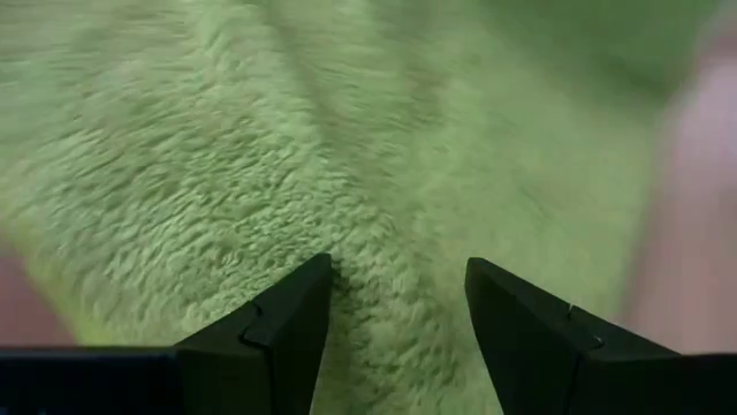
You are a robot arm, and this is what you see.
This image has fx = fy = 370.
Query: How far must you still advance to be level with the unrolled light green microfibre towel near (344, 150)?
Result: 2.3 centimeters
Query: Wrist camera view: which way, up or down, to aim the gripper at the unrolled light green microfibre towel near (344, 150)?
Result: up
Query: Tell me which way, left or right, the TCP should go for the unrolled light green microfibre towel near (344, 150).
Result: left
